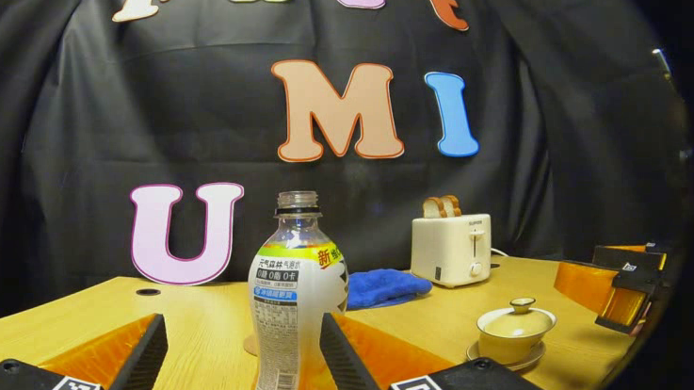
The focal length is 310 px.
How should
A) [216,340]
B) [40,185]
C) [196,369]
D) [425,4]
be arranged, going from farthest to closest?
[425,4]
[40,185]
[216,340]
[196,369]

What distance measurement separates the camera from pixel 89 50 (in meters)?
0.55

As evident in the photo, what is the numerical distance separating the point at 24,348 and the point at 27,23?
1.02 meters

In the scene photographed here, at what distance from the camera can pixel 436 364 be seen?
9.0 cm

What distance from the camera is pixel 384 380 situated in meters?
0.08

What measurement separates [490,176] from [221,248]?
0.81 m

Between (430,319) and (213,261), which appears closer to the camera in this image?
(430,319)

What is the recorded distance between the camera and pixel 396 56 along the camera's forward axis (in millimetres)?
833

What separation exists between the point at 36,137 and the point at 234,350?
0.80m

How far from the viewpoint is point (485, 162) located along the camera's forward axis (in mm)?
891

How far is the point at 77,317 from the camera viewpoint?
0.28m

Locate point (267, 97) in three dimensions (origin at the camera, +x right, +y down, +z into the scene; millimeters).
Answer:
(-191, -286, 717)

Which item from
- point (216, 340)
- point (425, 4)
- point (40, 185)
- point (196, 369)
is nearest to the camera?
point (196, 369)

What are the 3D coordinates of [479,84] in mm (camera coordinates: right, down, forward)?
(507, -416, 935)

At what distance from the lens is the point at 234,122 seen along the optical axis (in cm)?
68.9

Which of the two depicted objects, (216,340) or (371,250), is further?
(371,250)

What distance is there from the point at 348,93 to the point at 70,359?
797 mm

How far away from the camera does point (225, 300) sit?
514mm

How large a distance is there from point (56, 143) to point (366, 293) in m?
0.85

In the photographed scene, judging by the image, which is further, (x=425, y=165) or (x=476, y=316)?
(x=425, y=165)

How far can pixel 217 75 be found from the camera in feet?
2.23

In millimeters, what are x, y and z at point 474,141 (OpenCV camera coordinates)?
(420, -179, 893)

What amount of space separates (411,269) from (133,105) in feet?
2.88
